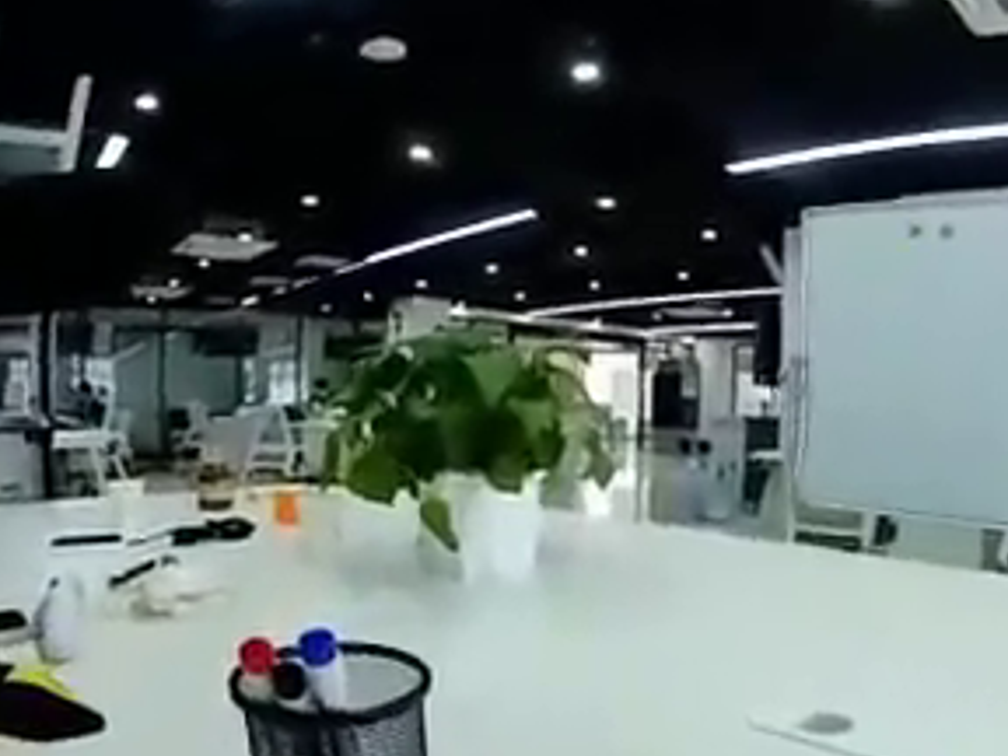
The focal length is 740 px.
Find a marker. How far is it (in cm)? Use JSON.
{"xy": [316, 649], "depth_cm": 24.9}
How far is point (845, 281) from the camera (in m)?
1.344
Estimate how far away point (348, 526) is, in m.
1.231
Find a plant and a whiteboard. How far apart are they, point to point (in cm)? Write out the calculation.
Plant: pixel (442, 404), depth ≈ 80.1 cm
Whiteboard: pixel (964, 404), depth ≈ 119.4 cm
Offset across the image ≈ 83.3 cm
Depth offset = 119.4 - 80.1 = 39.3 cm
Total distance = sqrt(offset across the image^2 + depth offset^2) = sqrt(83.3^2 + 39.3^2) = 92.1 cm
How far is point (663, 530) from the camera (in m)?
1.297
